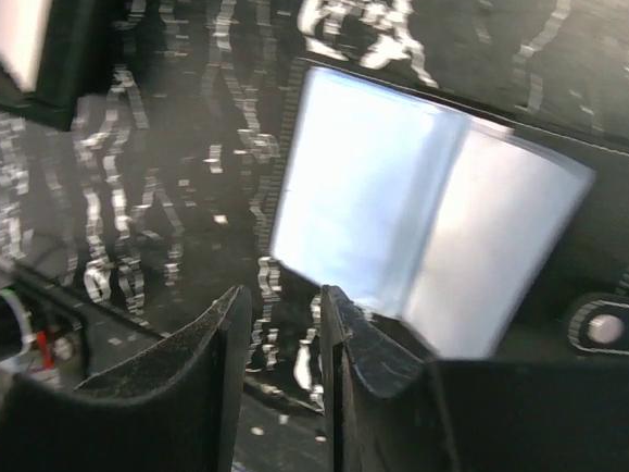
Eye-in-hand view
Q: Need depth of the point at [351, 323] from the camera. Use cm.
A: 10.7
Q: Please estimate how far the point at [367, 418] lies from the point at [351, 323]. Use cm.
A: 4.3
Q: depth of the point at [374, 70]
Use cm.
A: 20.0
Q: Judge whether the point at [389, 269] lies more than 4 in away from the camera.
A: yes
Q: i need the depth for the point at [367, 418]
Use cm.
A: 6.4
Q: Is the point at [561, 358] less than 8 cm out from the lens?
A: no
